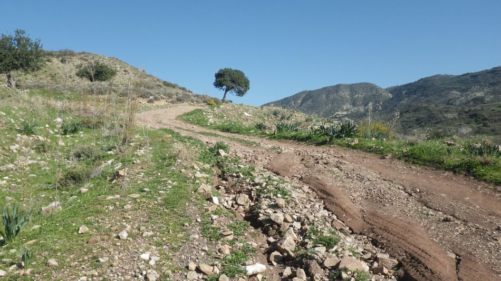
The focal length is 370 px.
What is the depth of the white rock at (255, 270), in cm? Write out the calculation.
Endpoints: (246, 271), (266, 266)
Actual size ≈ 19.7 cm
Size in the image = √((266 - 246)² + (271 - 266)²) = 21 px
Depth = focal length × actual size / size in the image = 370 × 19.7 / 21 = 347.1 cm
